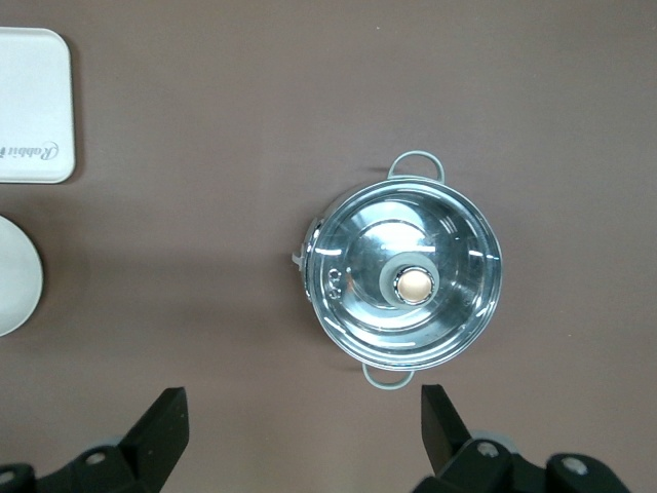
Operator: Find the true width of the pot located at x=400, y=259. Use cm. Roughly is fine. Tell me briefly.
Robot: The breadth of the pot located at x=400, y=259 is about 25 centimetres.
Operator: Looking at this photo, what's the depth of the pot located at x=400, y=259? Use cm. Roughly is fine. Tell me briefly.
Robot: The distance between the lens and the pot located at x=400, y=259 is 46 centimetres.
